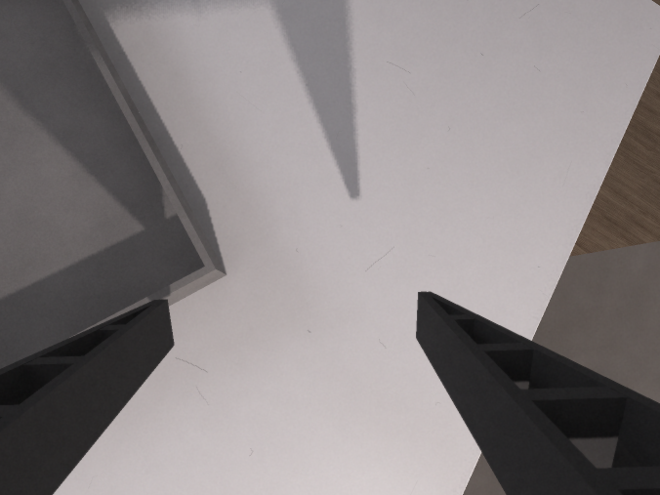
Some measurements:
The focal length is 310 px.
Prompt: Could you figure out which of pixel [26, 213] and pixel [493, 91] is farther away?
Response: pixel [493, 91]

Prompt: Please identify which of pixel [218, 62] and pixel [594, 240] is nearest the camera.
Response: pixel [218, 62]

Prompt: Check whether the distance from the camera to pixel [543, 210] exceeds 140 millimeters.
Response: yes

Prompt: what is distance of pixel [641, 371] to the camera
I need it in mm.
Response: approximately 340 millimeters

